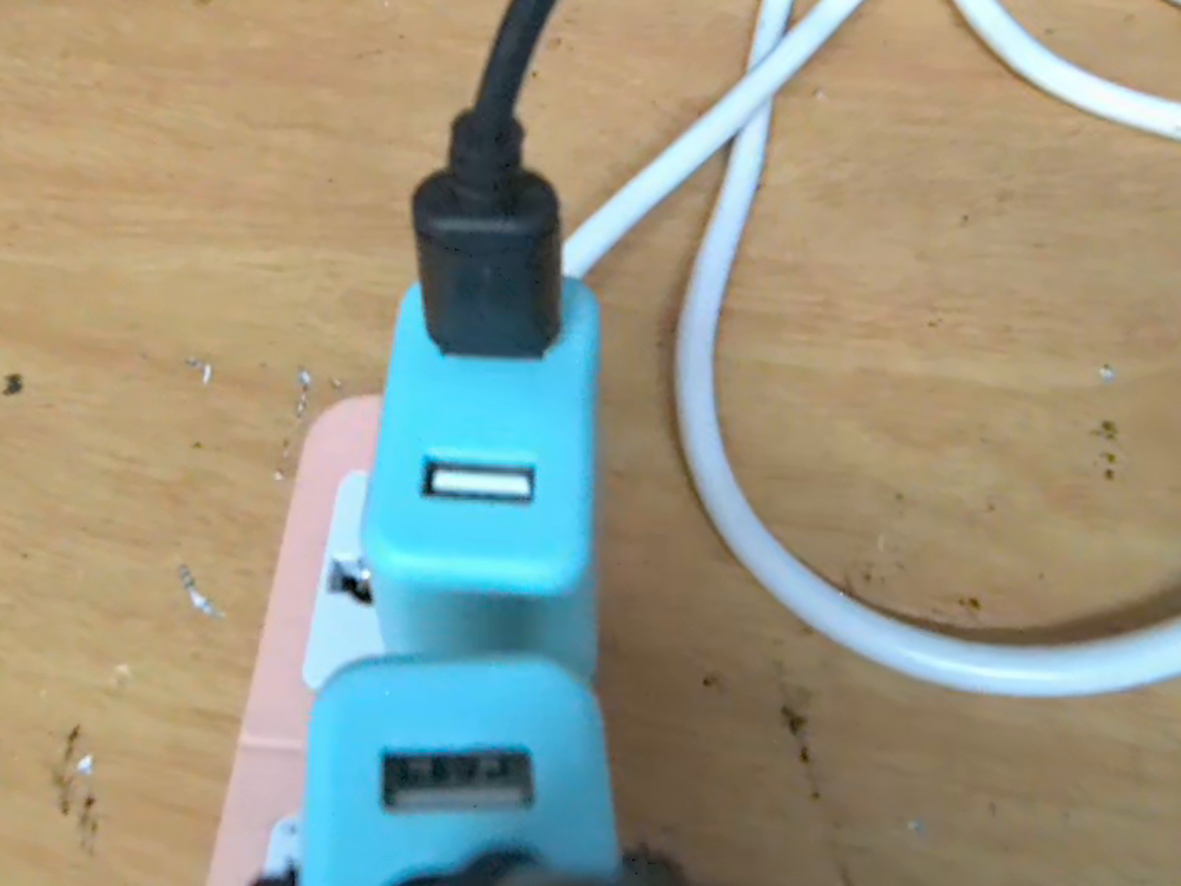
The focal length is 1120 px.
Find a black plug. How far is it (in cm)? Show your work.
Position in the image: (480, 213)
Edge pixels: (415, 237), (559, 233)
Size in pixels = √((559 - 415)² + (237 - 233)²) = 144 px
Physical size ≈ 1.4 cm
Depth = focal length · physical size / size in pixels = 1120 · 1.4 / 144 = 10.9 cm
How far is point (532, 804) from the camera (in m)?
0.079
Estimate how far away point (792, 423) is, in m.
0.209
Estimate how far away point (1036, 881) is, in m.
0.161
